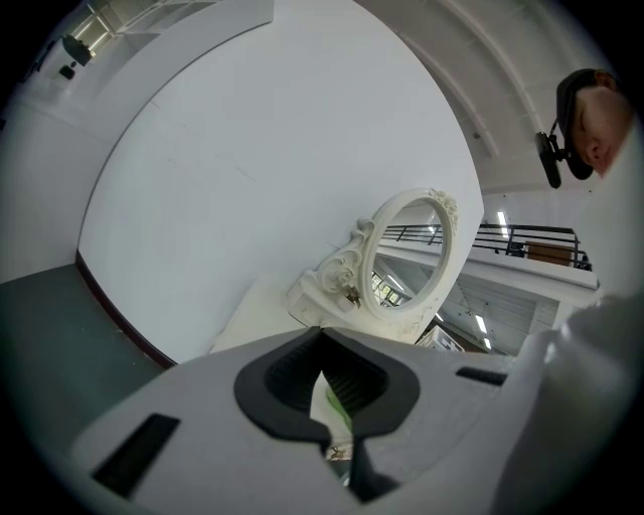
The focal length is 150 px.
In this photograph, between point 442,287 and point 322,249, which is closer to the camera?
point 322,249

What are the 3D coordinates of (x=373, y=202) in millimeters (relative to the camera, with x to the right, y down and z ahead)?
(213, -210, 585)

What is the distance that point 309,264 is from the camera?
56.1 cm

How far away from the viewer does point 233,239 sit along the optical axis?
0.481 metres

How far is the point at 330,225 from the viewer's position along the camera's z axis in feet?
1.832

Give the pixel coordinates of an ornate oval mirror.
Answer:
(410, 258)

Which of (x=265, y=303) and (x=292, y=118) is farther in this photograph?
(x=292, y=118)

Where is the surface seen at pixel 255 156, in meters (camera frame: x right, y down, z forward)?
(-0.234, -0.345, 0.456)

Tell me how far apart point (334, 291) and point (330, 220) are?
263 mm

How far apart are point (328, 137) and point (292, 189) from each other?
0.259m

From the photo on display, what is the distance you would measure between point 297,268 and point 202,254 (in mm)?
348

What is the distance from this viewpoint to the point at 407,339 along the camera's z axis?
2.260 feet

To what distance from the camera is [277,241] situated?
52.0 centimetres

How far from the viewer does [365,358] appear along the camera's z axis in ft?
0.213

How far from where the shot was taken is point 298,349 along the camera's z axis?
0.081 m

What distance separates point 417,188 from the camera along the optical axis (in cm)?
57.9

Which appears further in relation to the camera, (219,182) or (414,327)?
(414,327)

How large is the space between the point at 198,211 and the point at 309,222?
40.1 centimetres
